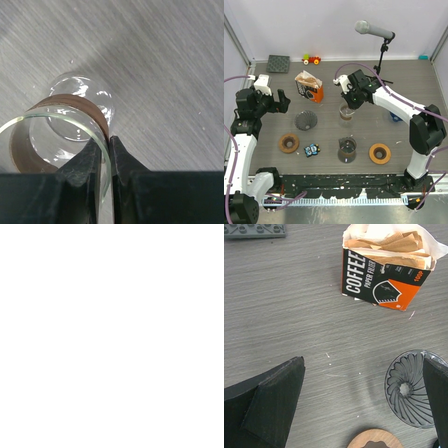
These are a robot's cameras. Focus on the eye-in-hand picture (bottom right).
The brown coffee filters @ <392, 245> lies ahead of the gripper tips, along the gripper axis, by 20.3 centimetres.
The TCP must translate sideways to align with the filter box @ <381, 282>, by 2.7 centimetres right.
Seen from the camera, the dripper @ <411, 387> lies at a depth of 35.6 centimetres.
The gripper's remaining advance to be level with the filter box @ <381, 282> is 20.5 centimetres.
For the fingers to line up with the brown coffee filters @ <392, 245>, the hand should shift 4.0 centimetres right.
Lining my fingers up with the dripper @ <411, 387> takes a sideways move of 8.2 centimetres right.
